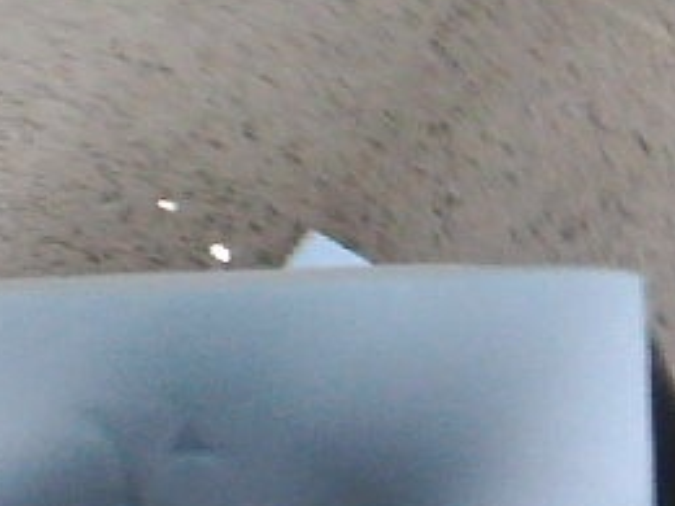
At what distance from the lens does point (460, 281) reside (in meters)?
0.09

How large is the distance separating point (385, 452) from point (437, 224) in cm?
21.3

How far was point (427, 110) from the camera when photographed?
0.31 meters

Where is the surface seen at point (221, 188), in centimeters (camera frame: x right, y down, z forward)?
(-2.8, -1.6, 30.4)

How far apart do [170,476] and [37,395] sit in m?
0.01

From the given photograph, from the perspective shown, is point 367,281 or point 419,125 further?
point 419,125

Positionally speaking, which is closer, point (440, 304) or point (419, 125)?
point (440, 304)

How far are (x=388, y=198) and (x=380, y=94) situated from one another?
0.03m

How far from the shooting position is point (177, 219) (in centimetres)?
30.3

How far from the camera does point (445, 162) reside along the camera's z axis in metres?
0.30

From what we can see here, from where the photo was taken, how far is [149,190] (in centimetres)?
30.5

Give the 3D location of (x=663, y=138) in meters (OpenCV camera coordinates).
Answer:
(0.077, -0.027, 0.304)

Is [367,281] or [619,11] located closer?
[367,281]

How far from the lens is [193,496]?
88 mm

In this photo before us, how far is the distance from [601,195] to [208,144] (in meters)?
0.09

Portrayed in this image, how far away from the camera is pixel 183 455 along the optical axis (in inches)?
3.45

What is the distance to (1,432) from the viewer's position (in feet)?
0.29

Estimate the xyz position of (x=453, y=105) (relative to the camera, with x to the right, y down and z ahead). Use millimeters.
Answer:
(28, -36, 309)

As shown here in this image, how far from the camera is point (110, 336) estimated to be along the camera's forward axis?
0.09 meters

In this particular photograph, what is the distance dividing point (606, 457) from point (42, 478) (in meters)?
0.04
